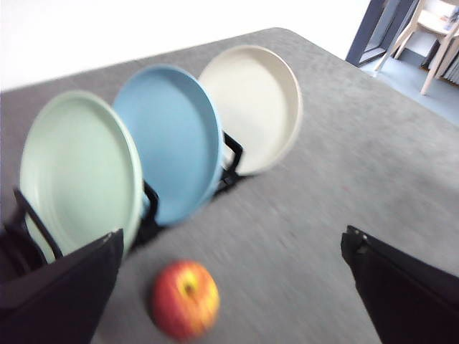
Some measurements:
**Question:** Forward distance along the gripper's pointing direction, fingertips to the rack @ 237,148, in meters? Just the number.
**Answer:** 0.367

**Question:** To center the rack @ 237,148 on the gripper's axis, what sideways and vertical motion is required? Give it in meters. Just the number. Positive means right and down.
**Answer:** 0.005, 0.069

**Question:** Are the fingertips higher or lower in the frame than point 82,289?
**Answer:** higher

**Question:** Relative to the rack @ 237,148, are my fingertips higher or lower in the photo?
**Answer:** lower

